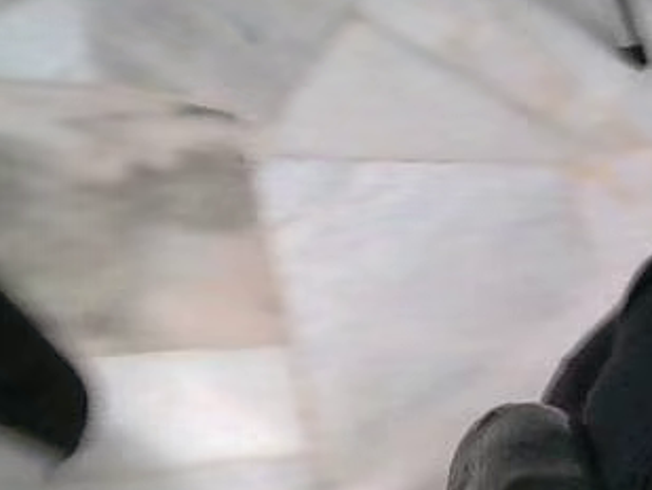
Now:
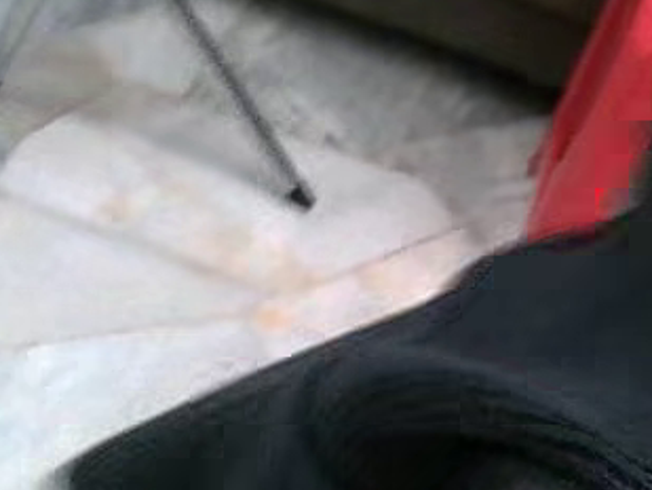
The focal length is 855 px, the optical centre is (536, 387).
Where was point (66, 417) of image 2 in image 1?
[380, 233]
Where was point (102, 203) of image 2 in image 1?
[446, 36]
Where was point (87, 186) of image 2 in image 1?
[435, 18]
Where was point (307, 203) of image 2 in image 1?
[644, 62]
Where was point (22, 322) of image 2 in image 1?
[357, 137]
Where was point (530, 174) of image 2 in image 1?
out of view
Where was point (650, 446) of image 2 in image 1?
on the gripper
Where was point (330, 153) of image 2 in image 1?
out of view
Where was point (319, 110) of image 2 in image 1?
out of view
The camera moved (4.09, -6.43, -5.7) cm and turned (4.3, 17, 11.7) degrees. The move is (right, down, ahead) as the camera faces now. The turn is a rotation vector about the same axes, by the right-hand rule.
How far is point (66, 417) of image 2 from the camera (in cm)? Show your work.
Same point in image 1: (380, 233)
Lens distortion: small
Corrected for the turn = (380, 233) rotated by (-4.3, -17, -11.7) degrees = (73, 351)
Parallax in y = 351 − 417 = -66 px
Pixels from centre = 351 − 387 = -36 px
Depth = (focal length × move down − pixels from centre × move ahead) / parallax = (855 × (-6.43) − (-36) × (-5.7)) / (-66) = (-5497.65 − 205.2) / (-66) = -5702.85 / (-66) = 86.4 cm
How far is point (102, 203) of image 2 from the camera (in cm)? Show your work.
Same point in image 1: (446, 36)
Lens distortion: small
Corrected for the turn = (446, 36) rotated by (-4.3, -17, -11.7) degrees = (111, 134)
Parallax in y = 134 − 203 = -69 px
Pixels from centre = 134 − 387 = -253 px
Depth = (focal length × move down − pixels from centre × move ahead) / parallax = (855 × (-6.43) − (-253) × (-5.7)) / (-69) = (-5497.65 − 1442.1) / (-69) = -6939.75 / (-69) = 100.6 cm
